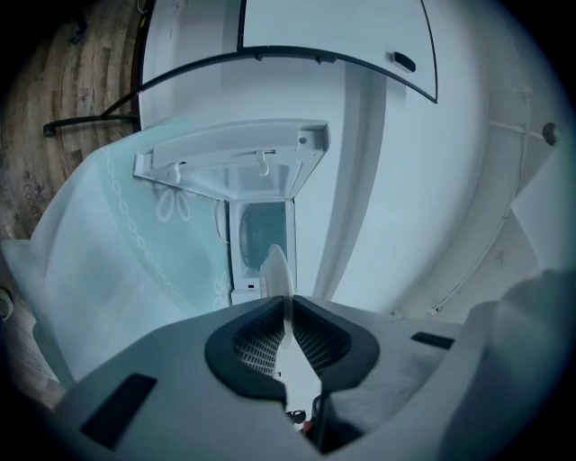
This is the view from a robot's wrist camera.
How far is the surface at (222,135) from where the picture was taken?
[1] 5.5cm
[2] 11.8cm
[2]

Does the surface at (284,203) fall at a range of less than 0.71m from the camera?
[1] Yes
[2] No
[1]

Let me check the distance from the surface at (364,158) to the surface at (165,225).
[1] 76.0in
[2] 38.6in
[2]

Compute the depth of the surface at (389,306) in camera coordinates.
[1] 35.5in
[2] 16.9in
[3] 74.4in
[3]

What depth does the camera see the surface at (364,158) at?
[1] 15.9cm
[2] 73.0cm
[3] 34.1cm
[2]

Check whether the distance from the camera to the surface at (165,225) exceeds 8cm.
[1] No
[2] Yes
[2]

